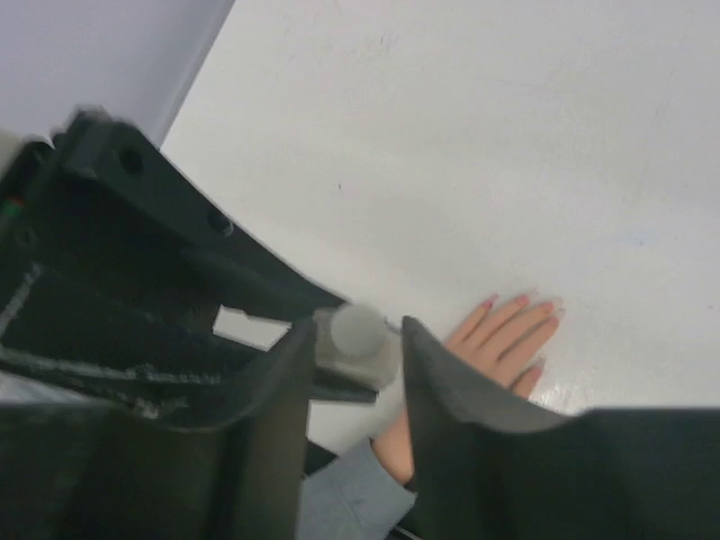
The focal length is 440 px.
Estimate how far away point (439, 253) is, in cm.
46.5
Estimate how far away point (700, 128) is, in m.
0.421
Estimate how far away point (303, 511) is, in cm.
39.2
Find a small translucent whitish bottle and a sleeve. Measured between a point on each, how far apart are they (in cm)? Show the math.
Small translucent whitish bottle: at (358, 348), depth ~ 14.9 cm
Sleeve: at (351, 500), depth ~ 37.1 cm
Offset across the image ~ 16.6 cm
Depth offset = 37.1 - 14.9 = 22.2 cm
Total distance = sqrt(offset across the image**2 + depth offset**2) = sqrt(16.6**2 + 22.2**2) = 27.7 cm
